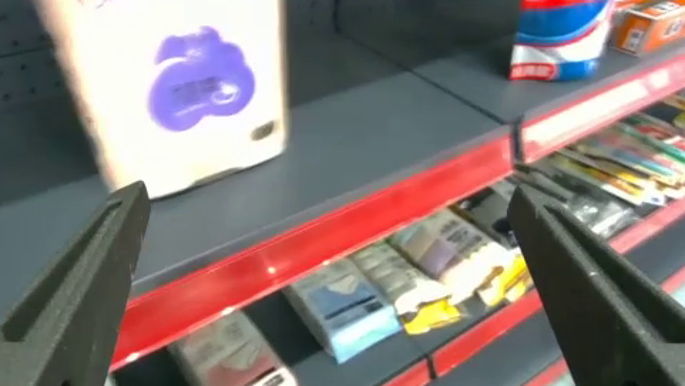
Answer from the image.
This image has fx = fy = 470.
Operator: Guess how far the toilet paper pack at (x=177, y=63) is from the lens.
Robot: 12.5 inches
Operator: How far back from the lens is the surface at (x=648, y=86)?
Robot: 23.1 inches
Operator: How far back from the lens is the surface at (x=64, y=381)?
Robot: 3.0 inches
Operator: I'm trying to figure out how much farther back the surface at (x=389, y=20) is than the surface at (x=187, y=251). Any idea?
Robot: 14.3 inches
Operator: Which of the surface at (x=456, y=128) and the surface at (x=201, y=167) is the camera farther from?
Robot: The surface at (x=456, y=128)
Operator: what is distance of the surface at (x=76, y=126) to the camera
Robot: 17.5 inches
